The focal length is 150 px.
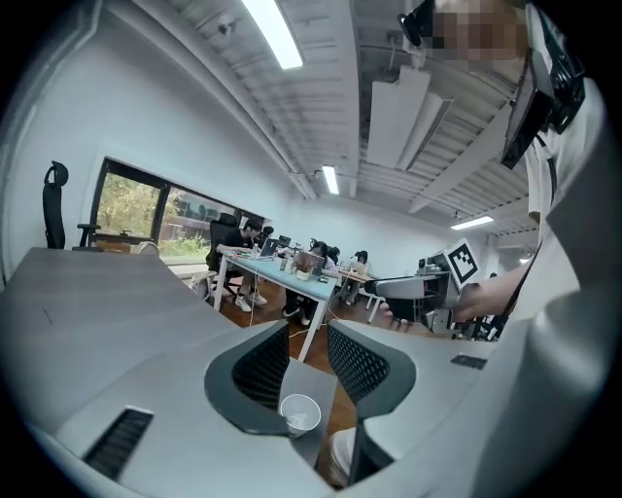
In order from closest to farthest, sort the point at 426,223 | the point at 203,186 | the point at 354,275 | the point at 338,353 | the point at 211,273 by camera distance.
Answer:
the point at 338,353 → the point at 211,273 → the point at 203,186 → the point at 354,275 → the point at 426,223

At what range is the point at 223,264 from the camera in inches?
53.88

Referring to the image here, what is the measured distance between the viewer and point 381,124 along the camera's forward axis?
50.09 inches

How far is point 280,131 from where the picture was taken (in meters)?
2.312

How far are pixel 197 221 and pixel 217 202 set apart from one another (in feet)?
1.529

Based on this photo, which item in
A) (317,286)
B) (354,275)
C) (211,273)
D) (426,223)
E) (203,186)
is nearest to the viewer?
(317,286)

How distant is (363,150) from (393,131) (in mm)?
1037

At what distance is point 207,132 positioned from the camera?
1.473 m

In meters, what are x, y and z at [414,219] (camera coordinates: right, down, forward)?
(2.965, -0.697, 3.499)

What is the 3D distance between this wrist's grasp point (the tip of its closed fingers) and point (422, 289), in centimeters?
16.8

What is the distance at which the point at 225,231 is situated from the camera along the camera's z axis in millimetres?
1819

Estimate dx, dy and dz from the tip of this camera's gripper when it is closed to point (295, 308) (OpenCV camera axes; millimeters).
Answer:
(-166, 834, 1803)

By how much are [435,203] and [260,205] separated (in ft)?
14.605

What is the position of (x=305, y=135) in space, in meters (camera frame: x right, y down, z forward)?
(-0.031, -1.975, 2.298)

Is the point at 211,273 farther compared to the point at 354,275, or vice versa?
the point at 354,275

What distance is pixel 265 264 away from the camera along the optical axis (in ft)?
4.742

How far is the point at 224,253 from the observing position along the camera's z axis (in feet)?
4.485

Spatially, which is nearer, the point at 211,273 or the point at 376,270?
the point at 211,273

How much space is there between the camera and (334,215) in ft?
13.743

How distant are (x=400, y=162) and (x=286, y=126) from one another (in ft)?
6.591

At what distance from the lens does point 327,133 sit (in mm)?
2114

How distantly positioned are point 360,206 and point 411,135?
2724 millimetres

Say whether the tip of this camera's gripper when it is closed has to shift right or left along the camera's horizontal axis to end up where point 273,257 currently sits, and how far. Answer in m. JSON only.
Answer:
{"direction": "left", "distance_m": 0.445}

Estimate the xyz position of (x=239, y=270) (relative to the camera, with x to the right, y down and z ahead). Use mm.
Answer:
(-862, 337, 1748)

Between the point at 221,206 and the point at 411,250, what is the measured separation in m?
4.618

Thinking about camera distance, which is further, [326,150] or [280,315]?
[326,150]

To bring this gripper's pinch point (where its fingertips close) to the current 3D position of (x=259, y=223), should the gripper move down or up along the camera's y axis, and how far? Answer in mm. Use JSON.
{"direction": "up", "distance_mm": 325}
